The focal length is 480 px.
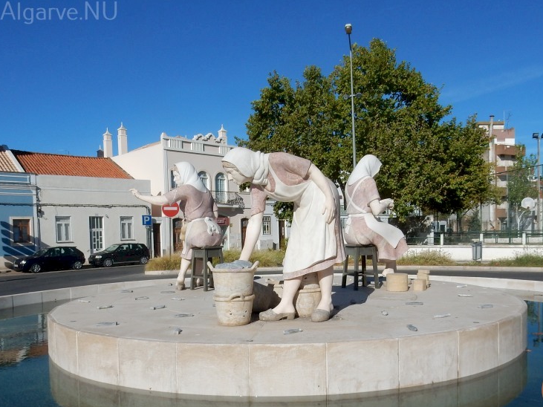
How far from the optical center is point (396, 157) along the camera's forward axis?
2240cm

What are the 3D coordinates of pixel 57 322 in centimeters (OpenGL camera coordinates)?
(-229, -127, -507)

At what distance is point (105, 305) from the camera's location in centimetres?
666

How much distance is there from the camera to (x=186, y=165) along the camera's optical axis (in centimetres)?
865

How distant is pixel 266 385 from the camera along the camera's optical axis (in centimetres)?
382

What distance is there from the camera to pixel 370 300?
22.5 feet

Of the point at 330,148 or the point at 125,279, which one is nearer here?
the point at 125,279

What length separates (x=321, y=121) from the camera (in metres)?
24.6

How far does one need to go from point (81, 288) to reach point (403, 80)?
1949cm

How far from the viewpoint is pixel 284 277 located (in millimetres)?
5223

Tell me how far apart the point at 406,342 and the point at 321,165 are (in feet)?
66.4

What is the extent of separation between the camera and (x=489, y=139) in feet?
91.5

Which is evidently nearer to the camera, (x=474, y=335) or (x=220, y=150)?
(x=474, y=335)

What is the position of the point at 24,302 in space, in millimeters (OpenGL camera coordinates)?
(-4986, -2005, -9590)

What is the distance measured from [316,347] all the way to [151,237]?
26.7m

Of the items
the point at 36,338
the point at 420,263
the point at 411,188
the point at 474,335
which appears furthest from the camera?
the point at 411,188

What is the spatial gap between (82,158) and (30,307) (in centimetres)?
2421

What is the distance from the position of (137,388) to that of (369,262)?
11.3 meters

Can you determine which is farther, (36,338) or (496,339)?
(36,338)

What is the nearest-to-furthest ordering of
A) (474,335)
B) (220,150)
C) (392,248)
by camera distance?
(474,335), (392,248), (220,150)

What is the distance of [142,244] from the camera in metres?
27.1

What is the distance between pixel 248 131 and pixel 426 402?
76.4 ft

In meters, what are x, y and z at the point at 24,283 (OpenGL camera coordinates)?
(-8.35, -2.70, -16.07)
